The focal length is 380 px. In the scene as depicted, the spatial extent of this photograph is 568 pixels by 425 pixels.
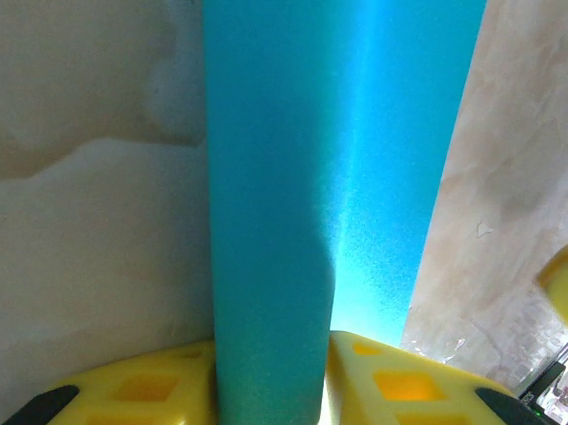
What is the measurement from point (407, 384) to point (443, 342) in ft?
0.42

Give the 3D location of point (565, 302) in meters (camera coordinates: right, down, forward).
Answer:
(0.079, 0.025, 0.108)

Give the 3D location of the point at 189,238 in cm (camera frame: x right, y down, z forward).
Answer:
(-1.8, 0.5, 7.3)

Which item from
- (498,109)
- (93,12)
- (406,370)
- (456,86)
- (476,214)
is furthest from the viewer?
(476,214)

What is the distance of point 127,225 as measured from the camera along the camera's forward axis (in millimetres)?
64

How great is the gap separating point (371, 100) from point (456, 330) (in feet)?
0.49

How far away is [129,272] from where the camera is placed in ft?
0.22

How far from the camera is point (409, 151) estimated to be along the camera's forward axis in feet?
0.33

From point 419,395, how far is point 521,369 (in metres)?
0.32

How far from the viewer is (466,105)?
0.12 metres

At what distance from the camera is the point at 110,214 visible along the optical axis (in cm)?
6.2

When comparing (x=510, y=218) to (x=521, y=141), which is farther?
(x=510, y=218)

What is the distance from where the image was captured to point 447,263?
15.0 centimetres

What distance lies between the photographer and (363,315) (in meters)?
0.12

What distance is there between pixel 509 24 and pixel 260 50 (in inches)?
4.07

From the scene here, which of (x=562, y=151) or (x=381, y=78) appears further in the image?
(x=562, y=151)

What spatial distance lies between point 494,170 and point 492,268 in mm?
62

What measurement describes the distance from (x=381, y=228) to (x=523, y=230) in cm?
12.7

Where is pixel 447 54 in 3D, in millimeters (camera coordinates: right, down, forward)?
(41, -40, 95)

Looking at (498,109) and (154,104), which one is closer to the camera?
(154,104)

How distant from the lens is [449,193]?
5.09 inches

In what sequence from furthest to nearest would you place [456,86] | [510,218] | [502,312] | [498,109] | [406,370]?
[502,312] → [510,218] → [498,109] → [456,86] → [406,370]

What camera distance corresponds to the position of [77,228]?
0.195ft
